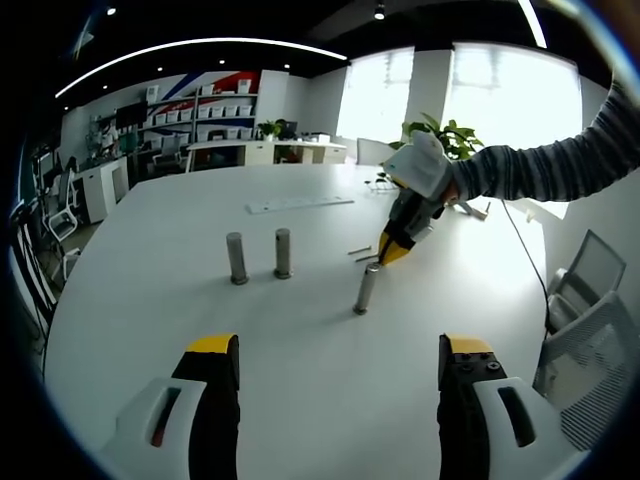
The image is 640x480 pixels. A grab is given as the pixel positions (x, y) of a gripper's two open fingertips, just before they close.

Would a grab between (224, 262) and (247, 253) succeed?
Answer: Yes

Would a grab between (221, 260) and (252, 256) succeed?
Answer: Yes

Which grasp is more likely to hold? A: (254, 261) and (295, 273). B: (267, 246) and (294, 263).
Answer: B

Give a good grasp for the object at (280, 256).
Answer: [[267, 252], [297, 253]]

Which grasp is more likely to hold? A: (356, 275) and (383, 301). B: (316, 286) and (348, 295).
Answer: A

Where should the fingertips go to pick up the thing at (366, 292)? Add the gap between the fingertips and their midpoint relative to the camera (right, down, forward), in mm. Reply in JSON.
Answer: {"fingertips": [[351, 283], [381, 292]], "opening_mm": 35, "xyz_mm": [36, 49, 230]}

